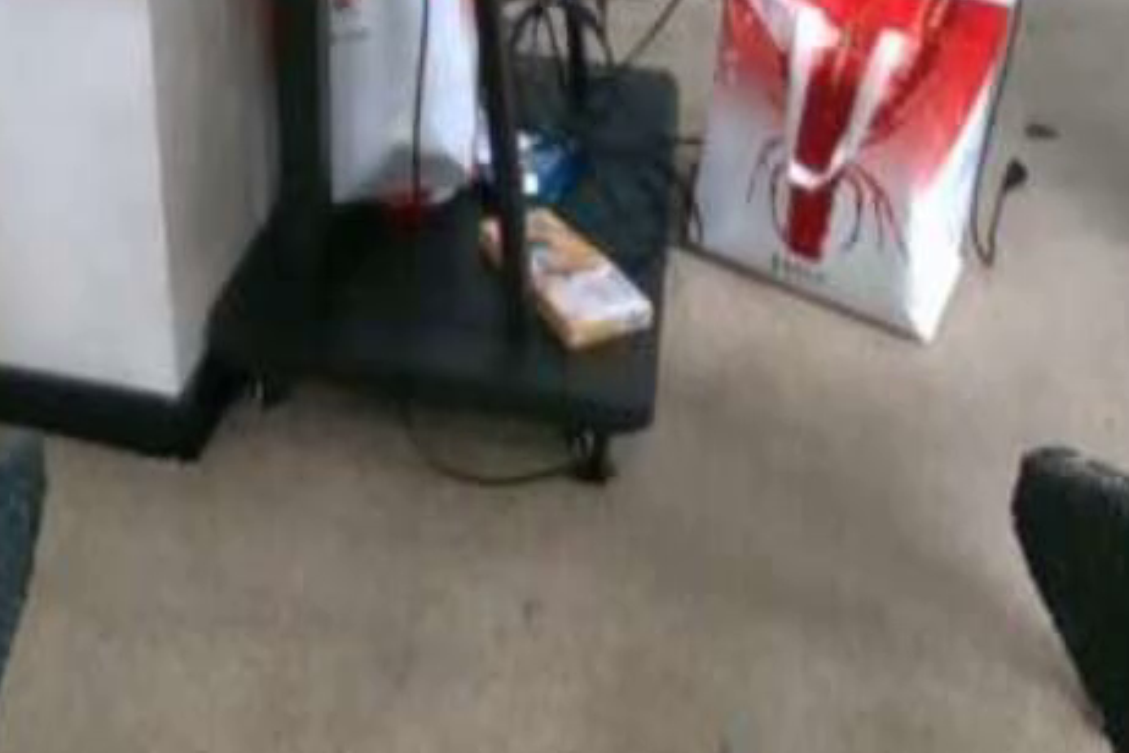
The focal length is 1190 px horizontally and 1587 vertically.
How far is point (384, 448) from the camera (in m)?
1.11
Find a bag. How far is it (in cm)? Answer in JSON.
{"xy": [863, 30], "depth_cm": 121.0}
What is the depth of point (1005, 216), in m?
1.52
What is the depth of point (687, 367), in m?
1.24
